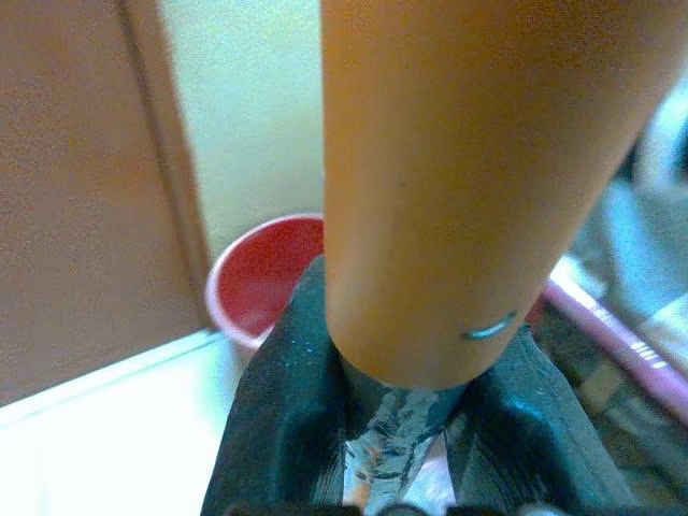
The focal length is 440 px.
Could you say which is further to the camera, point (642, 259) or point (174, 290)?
point (174, 290)

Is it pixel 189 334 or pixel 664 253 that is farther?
pixel 189 334

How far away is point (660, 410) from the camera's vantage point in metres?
0.582

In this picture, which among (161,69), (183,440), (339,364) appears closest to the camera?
(339,364)

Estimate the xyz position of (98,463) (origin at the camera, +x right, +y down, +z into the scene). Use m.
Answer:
(-0.425, 0.347, 0.740)

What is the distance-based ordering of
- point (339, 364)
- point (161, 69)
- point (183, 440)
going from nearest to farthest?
point (339, 364) → point (161, 69) → point (183, 440)

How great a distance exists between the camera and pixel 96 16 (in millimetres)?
444

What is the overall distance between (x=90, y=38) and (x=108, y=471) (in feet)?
2.181

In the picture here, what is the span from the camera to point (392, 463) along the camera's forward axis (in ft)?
0.262

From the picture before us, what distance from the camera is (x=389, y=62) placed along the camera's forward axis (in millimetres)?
39

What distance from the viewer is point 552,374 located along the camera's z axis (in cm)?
6.5

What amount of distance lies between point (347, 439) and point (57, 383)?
3.089 feet

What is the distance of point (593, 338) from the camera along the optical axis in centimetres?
61.7

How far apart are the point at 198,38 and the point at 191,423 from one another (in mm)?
627

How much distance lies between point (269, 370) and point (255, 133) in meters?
0.636

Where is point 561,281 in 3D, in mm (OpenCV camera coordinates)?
(307, 32, 632)

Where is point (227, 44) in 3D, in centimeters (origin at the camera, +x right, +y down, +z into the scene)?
(-15.0, -26.4, 53.6)

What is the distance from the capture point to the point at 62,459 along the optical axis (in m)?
0.741

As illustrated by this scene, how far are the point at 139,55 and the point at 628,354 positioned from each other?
71.4 cm

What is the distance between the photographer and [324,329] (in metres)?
0.068

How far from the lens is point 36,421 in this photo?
76.5 centimetres

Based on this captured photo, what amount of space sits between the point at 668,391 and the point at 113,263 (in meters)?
0.805

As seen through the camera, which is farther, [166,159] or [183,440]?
[183,440]
